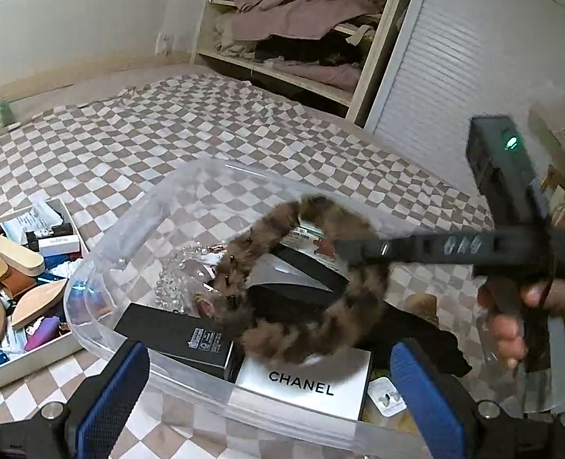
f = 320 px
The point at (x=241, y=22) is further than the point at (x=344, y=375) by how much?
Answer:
about 87.2 centimetres
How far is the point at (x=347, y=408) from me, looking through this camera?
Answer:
about 22.8 centimetres
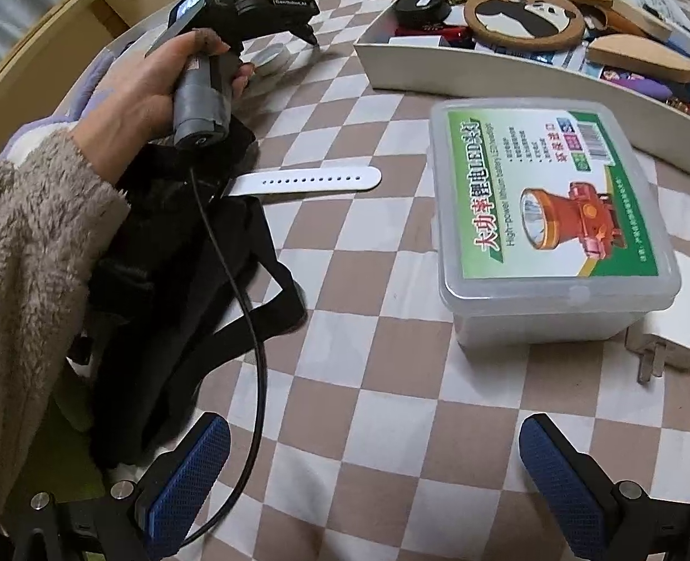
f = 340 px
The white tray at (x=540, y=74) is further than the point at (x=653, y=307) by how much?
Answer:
about 8.4 centimetres
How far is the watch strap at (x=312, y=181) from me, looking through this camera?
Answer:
about 23.6 centimetres
